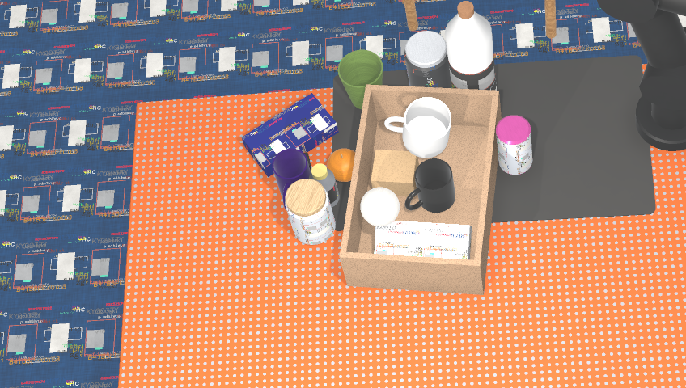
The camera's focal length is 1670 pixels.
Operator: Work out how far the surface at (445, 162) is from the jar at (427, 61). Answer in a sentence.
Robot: A straight line from the surface at (445, 162) to the jar at (427, 61) would be 0.21 m long.
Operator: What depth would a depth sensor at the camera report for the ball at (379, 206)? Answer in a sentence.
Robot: In this image, the depth of the ball at (379, 206) is roughly 3.08 m.
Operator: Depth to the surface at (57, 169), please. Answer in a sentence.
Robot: The distance between the lens and the surface at (57, 169) is 4.52 m.
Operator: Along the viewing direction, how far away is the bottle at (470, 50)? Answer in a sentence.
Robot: The bottle at (470, 50) has a depth from the camera of 3.12 m.
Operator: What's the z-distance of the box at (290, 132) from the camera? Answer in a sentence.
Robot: From the viewpoint of this photo, the box at (290, 132) is 3.31 m away.
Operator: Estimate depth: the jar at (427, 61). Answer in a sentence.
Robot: The distance from the camera to the jar at (427, 61) is 3.23 m.
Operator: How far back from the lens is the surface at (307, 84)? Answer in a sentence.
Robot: Relative to the camera, the surface at (307, 84) sits at a depth of 4.55 m.
